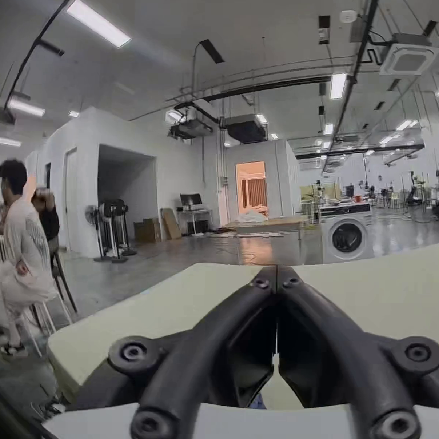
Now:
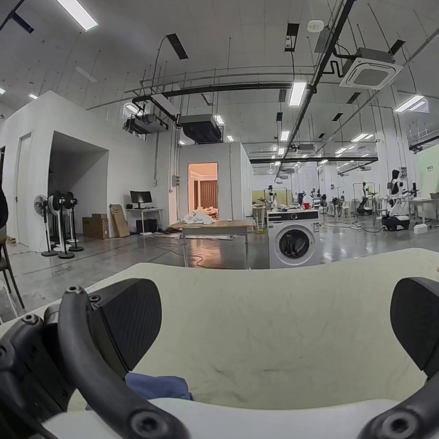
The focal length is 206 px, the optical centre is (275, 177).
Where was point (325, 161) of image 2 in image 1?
[371, 152]
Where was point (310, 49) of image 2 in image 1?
[345, 39]
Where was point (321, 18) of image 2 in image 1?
[351, 7]
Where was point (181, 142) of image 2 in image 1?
[226, 143]
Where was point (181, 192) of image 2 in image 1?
[230, 193]
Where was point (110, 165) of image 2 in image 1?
[158, 171]
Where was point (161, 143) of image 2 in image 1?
[207, 146]
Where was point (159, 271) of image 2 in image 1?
[213, 269]
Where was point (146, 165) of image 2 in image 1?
[194, 169]
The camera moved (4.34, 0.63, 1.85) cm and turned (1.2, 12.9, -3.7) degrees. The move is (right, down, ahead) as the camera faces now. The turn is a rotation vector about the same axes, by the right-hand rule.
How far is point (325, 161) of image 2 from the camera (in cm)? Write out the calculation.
In image 1: (371, 152)
Lens distortion: too large to triangulate
Estimated depth ≈ 905.0 cm
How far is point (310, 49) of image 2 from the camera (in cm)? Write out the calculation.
In image 1: (345, 39)
Lens distortion: too large to triangulate
Estimated depth ≈ 547.0 cm
